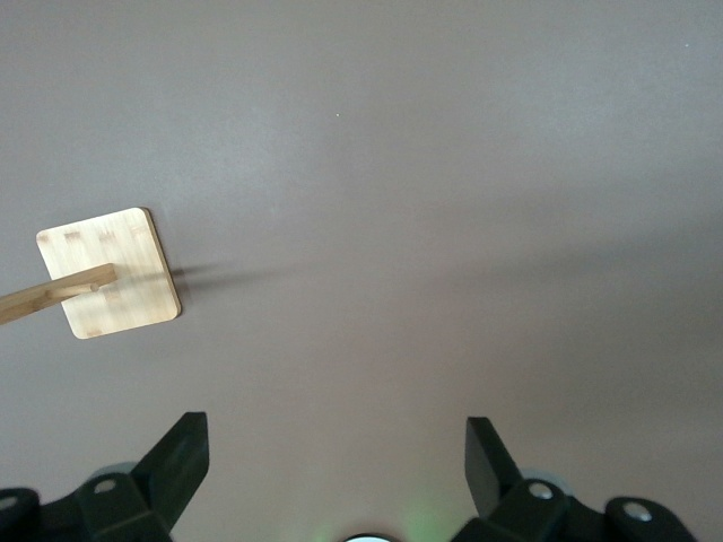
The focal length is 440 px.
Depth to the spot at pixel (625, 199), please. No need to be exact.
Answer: 57 centimetres
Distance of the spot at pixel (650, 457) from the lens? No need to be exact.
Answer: 65 centimetres
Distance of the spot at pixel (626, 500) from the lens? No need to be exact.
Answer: 10 centimetres
